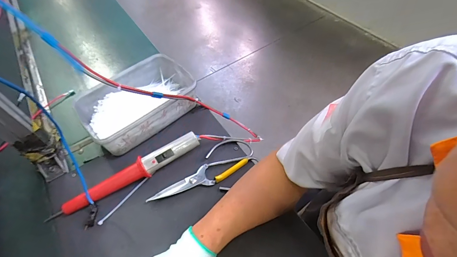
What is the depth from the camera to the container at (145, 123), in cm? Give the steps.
Edge pixels: (89, 135), (189, 72)
True size across the view ≈ 25.1 cm
Size in pixels = √((189 − 89)² + (135 − 72)²) = 118 px
Focal length ≈ 250 px
Depth = focal length × true size / size in pixels = 250 × 25.1 / 118 = 53.2 cm
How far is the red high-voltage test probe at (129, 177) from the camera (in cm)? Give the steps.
Edge pixels: (48, 221), (191, 132)
True size across the view ≈ 29.9 cm
Size in pixels = √((191 − 48)² + (221 − 132)²) = 168 px
Depth = focal length × true size / size in pixels = 250 × 29.9 / 168 = 44.5 cm
